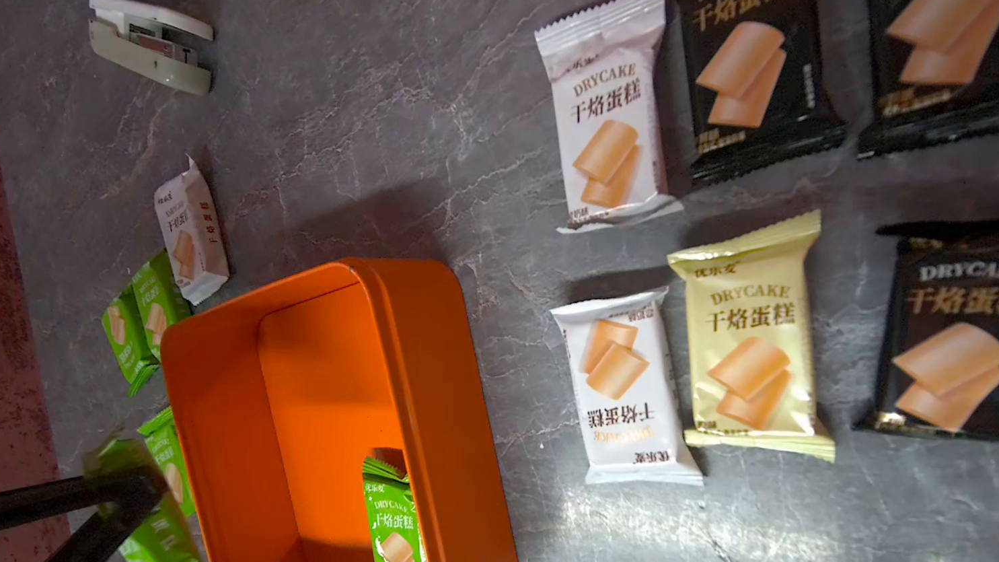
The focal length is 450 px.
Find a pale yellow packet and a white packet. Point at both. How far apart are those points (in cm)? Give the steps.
Pale yellow packet: pixel (744, 276), depth ≈ 17.2 cm
White packet: pixel (614, 334), depth ≈ 19.8 cm
Gap in the image plane ≈ 5.0 cm
Depth gap = 19.8 − 17.2 = 2.6 cm
Total distance = √(gap in the image plane² + depth gap²) = √(5.0² + 2.6²) = 5.6 cm
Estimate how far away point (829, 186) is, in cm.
16.9
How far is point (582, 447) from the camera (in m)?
0.23
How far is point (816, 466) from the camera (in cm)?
18.4
